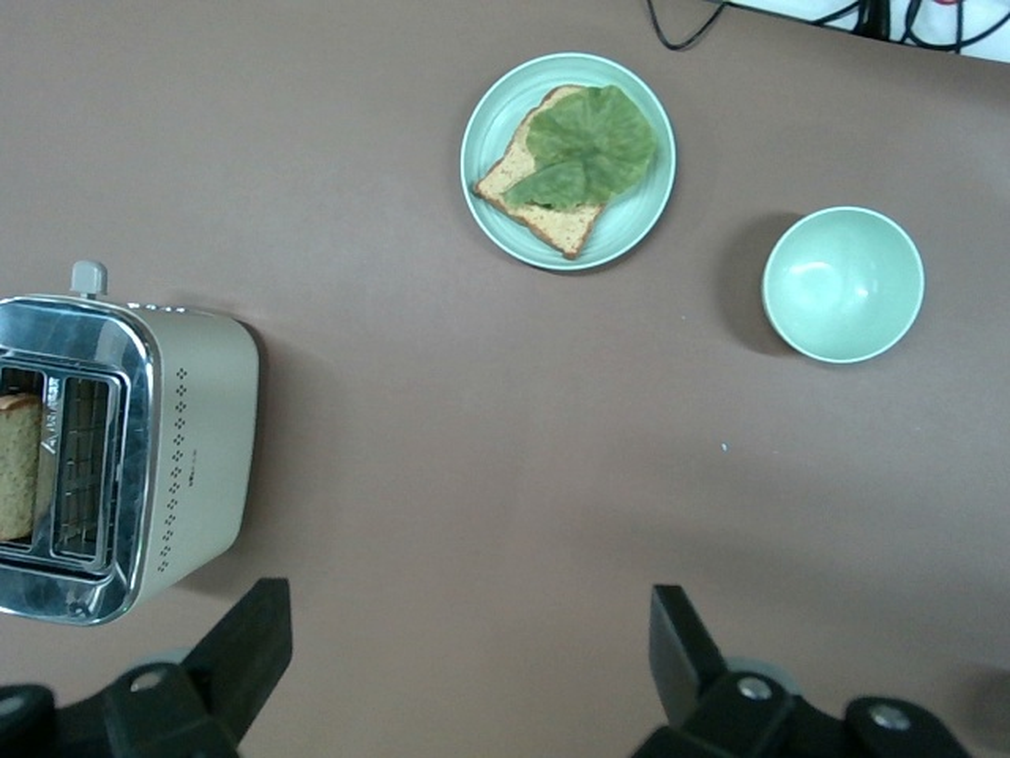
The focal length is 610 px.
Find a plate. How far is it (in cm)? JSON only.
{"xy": [516, 93], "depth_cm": 57.9}
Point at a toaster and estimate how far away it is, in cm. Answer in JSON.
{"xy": [128, 401], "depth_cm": 45.5}
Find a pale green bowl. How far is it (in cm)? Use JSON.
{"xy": [843, 285], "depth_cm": 56.4}
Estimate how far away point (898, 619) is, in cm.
59.7
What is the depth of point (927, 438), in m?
0.58
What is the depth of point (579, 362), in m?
0.60
